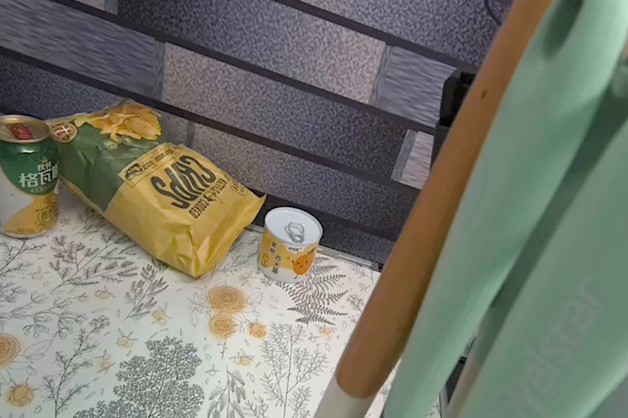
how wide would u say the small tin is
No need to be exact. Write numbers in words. seven centimetres
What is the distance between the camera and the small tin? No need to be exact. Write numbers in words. fifty-nine centimetres
